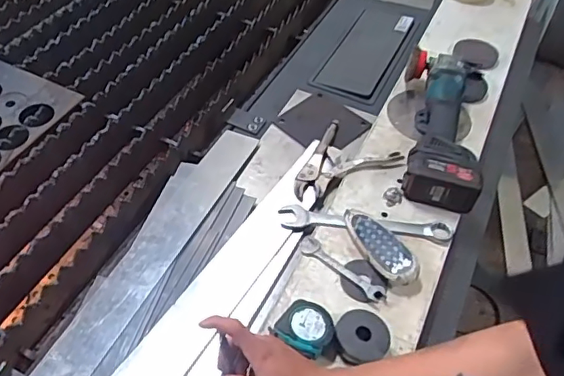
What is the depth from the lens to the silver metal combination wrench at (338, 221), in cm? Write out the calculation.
Opposite edges: (279, 213), (449, 227)
Physical size parallel to the image plane ~ 29.8 cm
Size in the image = sqrt((449 - 279)**2 + (227 - 213)**2) = 171 px
Focal length ~ 520 px
Distance = focal length * physical size / size in the image = 520 * 29.8 / 171 = 90.6 cm
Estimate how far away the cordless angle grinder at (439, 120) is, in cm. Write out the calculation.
Opposite edges: (448, 54), (439, 207)
Physical size parallel to the image plane ~ 30.0 cm
Size in the image = sqrt((448 - 439)**2 + (207 - 54)**2) = 153 px
Distance = focal length * physical size / size in the image = 520 * 30.0 / 153 = 102.0 cm
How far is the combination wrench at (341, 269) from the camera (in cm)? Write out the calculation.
Opposite edges: (301, 241), (385, 300)
Physical size parallel to the image plane ~ 16.7 cm
Size in the image = sqrt((385 - 301)**2 + (300 - 241)**2) = 103 px
Distance = focal length * physical size / size in the image = 520 * 16.7 / 103 = 84.3 cm
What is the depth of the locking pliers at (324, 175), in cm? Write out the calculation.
Opposite edges: (295, 196), (403, 154)
Physical size parallel to the image plane ~ 22.9 cm
Size in the image = sqrt((403 - 295)**2 + (196 - 154)**2) = 116 px
Distance = focal length * physical size / size in the image = 520 * 22.9 / 116 = 102.7 cm
